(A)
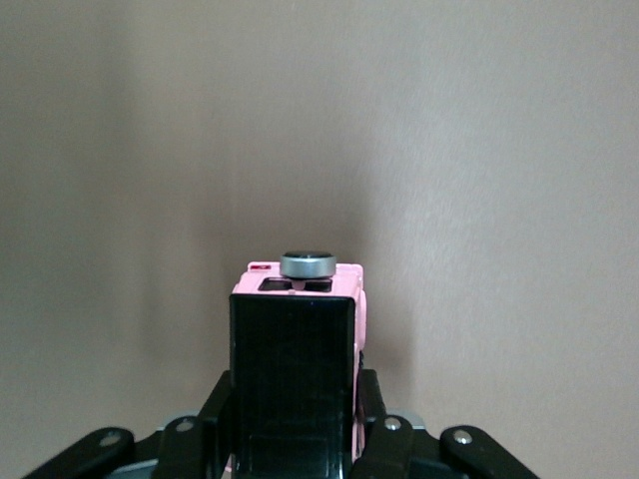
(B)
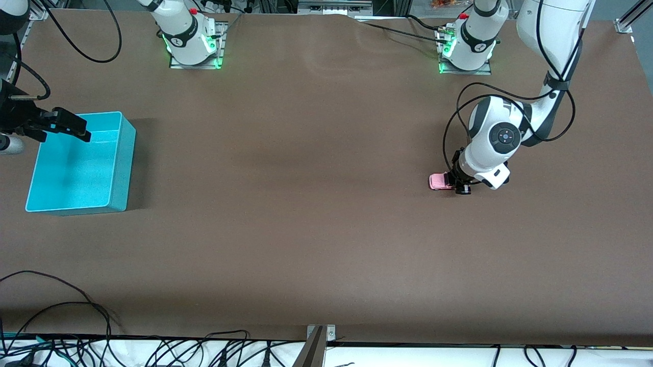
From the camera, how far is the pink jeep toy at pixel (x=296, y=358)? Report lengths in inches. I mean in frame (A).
4.7 inches
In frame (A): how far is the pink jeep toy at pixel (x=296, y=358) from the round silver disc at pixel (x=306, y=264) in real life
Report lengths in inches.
1.2 inches
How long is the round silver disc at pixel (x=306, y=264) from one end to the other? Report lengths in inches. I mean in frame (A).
0.8 inches
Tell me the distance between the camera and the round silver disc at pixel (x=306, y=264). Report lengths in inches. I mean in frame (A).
5.2 inches
